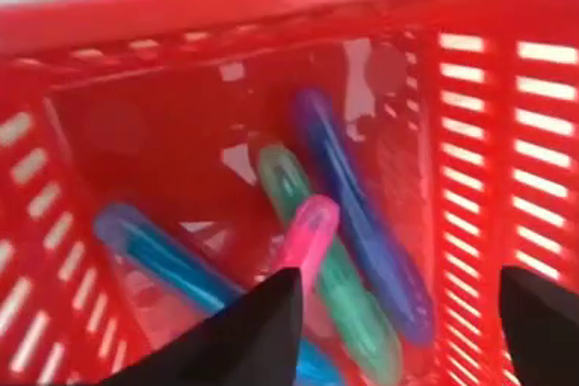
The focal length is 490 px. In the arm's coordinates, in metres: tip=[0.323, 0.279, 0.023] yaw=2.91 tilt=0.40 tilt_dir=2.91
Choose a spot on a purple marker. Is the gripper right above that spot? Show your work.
Purple marker: at (357, 211)
Where the gripper would land: (363, 249)
Gap right in the image ~ -0.002 m
Gap up in the image ~ 0.011 m
Image right, in the arm's axes = (cos(yaw), sin(yaw)) = (cos(2.91), sin(2.91)) = (-0.973, 0.230)
Image up, in the arm's axes = (-sin(yaw), cos(yaw)) = (-0.230, -0.973)
Move = gap right * image right + gap up * image up = -0.002 * (-0.973, 0.230) + 0.011 * (-0.230, -0.973) = (-0.001, -0.011) m
New position = tip + move = (0.323, 0.279) + (-0.001, -0.011) = (0.322, 0.268) m
Length of the move = sqrt((-0.001)**2 + (-0.011)**2) = 0.011 m
Lined up (within 0.02 m)? 0.011 < 0.02, so yes
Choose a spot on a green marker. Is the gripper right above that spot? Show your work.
Green marker: at (333, 286)
Where the gripper would land: (363, 249)
Gap right in the image ~ -0.010 m
Gap up in the image ~ -0.007 m
Image right, in the arm's axes = (cos(yaw), sin(yaw)) = (cos(2.91), sin(2.91)) = (-0.973, 0.230)
Image up, in the arm's axes = (-sin(yaw), cos(yaw)) = (-0.230, -0.973)
Move = gap right * image right + gap up * image up = -0.010 * (-0.973, 0.230) + (-0.007) * (-0.230, -0.973) = (0.011, 0.005) m
New position = tip + move = (0.323, 0.279) + (0.011, 0.005) = (0.334, 0.284) m
Length of the move = sqrt(0.011**2 + 0.005**2) = 0.012 m
Lined up (within 0.02 m)? 0.012 < 0.02, so yes
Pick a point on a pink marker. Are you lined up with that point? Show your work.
Pink marker: at (312, 233)
Where the gripper would land: (363, 249)
Gap right in the image ~ -0.016 m
Gap up in the image ~ 0.011 m
Image right, in the arm's axes = (cos(yaw), sin(yaw)) = (cos(2.91), sin(2.91)) = (-0.973, 0.230)
Image up, in the arm's axes = (-sin(yaw), cos(yaw)) = (-0.230, -0.973)
Move = gap right * image right + gap up * image up = -0.016 * (-0.973, 0.230) + 0.011 * (-0.230, -0.973) = (0.013, -0.014) m
New position = tip + move = (0.323, 0.279) + (0.013, -0.014) = (0.336, 0.265) m
Length of the move = sqrt(0.013**2 + (-0.014)**2) = 0.019 m
Lined up (within 0.02 m)? 0.019 < 0.02, so yes
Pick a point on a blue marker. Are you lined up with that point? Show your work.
Blue marker: at (176, 286)
Where the gripper would land: (363, 249)
Gap right in the image ~ -0.048 m
Gap up in the image ~ -0.002 m
Image right, in the arm's axes = (cos(yaw), sin(yaw)) = (cos(2.91), sin(2.91)) = (-0.973, 0.230)
Image up, in the arm's axes = (-sin(yaw), cos(yaw)) = (-0.230, -0.973)
Move = gap right * image right + gap up * image up = -0.048 * (-0.973, 0.230) + (-0.002) * (-0.230, -0.973) = (0.047, -0.009) m
New position = tip + move = (0.323, 0.279) + (0.047, -0.009) = (0.370, 0.270) m
Length of the move = sqrt(0.047**2 + (-0.009)**2) = 0.048 m
Lined up (within 0.02 m)? 0.048 >= 0.02, so no
